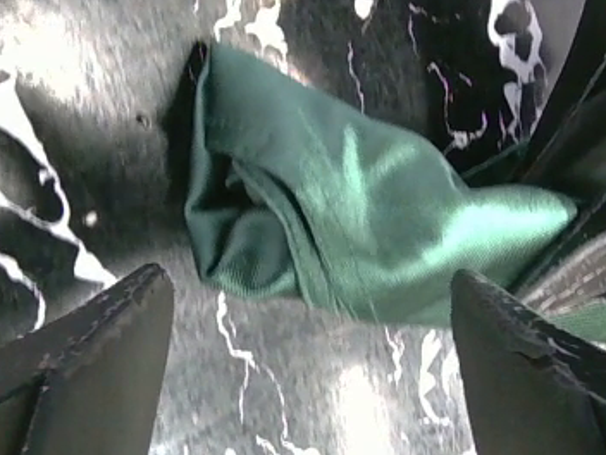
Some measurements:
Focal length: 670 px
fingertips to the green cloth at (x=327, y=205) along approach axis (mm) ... 17
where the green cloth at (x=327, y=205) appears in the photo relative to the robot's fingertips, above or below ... above
